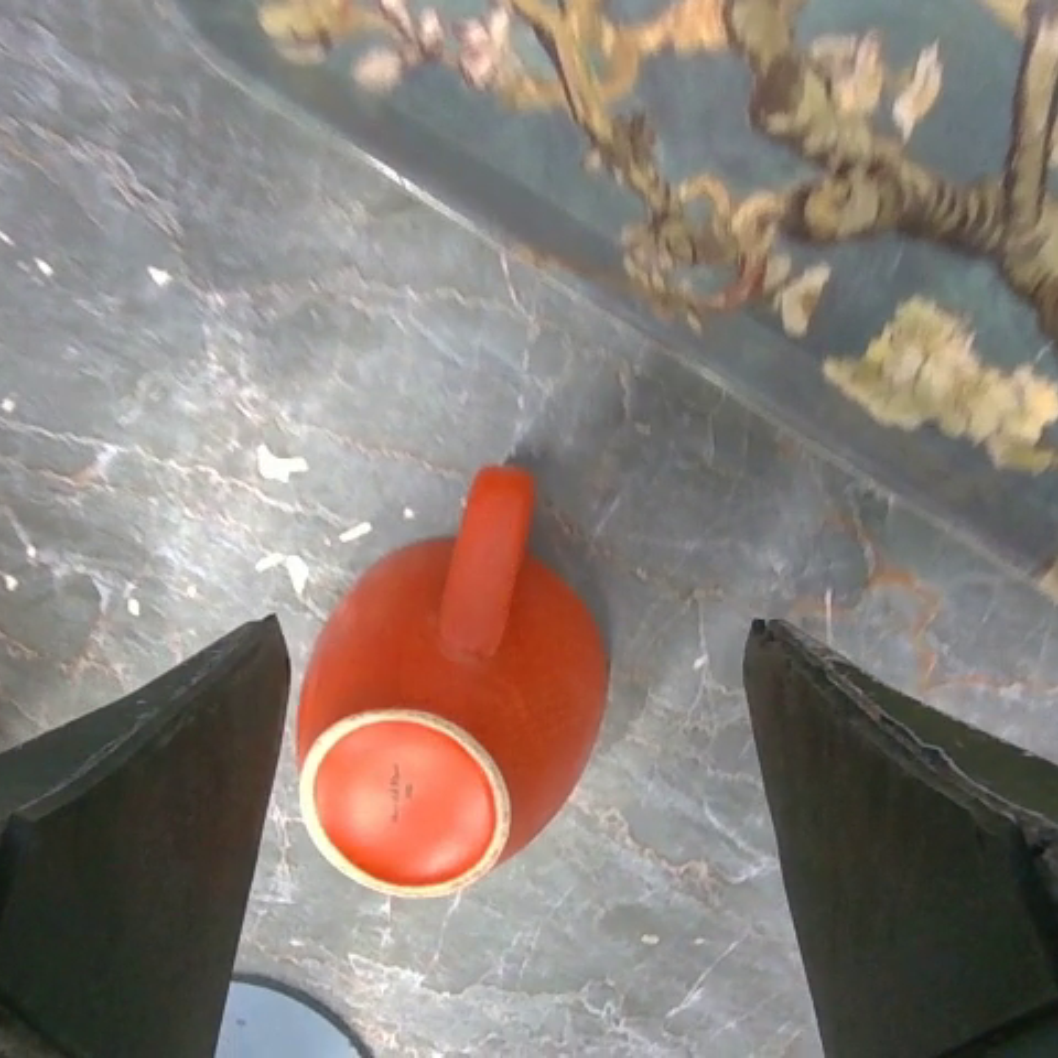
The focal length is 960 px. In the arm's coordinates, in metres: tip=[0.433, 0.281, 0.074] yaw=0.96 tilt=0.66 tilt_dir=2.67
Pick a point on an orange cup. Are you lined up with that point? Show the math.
Orange cup: at (455, 684)
Spot straight below the gripper: (540, 566)
Error right in the image ≈ -0.012 m
Error up in the image ≈ -0.012 m
Image right, in the arm's axes = (cos(yaw), sin(yaw)) = (cos(0.96), sin(0.96)) = (0.574, 0.819)
Image up, in the arm's axes = (-sin(yaw), cos(yaw)) = (-0.819, 0.574)
Move = error right * image right + error up * image up = -0.012 * (0.574, 0.819) + (-0.012) * (-0.819, 0.574) = (0.003, -0.017) m
Target = tip + move = (0.433, 0.281) + (0.003, -0.017) = (0.436, 0.264) m
Distance to move = sqrt(0.003^2 + (-0.017)^2) = 0.017 m
Lined up (within 0.02 m)? 0.017 < 0.02, so yes
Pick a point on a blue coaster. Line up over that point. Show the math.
Blue coaster: at (258, 1008)
Spot straight below the gripper: (540, 566)
Error right in the image ≈ -0.077 m
Error up in the image ≈ -0.129 m
Image right, in the arm's axes = (cos(yaw), sin(yaw)) = (cos(0.96), sin(0.96)) = (0.574, 0.819)
Image up, in the arm's axes = (-sin(yaw), cos(yaw)) = (-0.819, 0.574)
Move = error right * image right + error up * image up = -0.077 * (0.574, 0.819) + (-0.129) * (-0.819, 0.574) = (0.061, -0.137) m
Target = tip + move = (0.433, 0.281) + (0.061, -0.137) = (0.494, 0.144) m
Distance to move = sqrt(0.061^2 + (-0.137)^2) = 0.150 m
Already lined up (within 0.02 m)? 0.150 >= 0.02, so no
